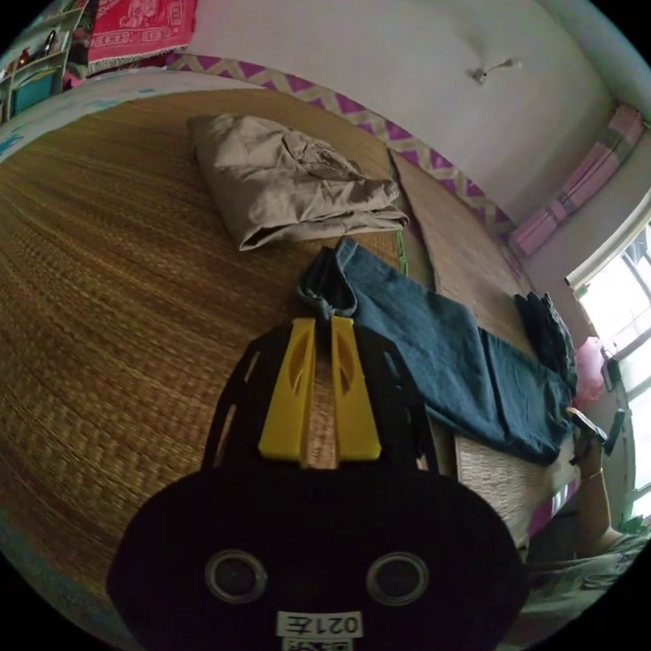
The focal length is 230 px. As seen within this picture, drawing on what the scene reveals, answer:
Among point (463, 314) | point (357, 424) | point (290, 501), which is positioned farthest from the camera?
point (463, 314)

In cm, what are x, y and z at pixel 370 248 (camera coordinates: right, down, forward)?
(9.6, -16.3, 47.0)

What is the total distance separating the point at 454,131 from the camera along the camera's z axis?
3.941 ft

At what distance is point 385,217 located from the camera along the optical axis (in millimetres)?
509

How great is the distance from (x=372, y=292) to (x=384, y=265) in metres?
0.09

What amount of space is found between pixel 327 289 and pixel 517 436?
0.55 m

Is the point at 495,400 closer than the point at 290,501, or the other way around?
the point at 290,501

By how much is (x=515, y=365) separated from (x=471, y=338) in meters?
0.26

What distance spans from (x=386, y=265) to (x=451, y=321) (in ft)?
0.66

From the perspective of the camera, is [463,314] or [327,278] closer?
[327,278]

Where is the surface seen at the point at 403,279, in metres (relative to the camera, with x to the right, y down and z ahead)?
(0.161, -0.094, 0.456)

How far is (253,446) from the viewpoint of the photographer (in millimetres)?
64

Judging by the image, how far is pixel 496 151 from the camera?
3.991 feet

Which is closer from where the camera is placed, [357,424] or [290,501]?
[290,501]

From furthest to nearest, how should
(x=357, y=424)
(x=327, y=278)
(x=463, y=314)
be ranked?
1. (x=463, y=314)
2. (x=327, y=278)
3. (x=357, y=424)

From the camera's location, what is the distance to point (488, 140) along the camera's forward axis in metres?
1.17

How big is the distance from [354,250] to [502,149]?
2032 millimetres

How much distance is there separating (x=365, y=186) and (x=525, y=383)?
0.72 meters

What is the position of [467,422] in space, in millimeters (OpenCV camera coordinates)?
(256, 178, 352)

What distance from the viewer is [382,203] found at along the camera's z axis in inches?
18.88

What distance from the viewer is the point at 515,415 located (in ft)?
1.41

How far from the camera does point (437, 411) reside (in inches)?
13.52

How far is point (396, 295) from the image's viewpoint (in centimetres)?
42.6
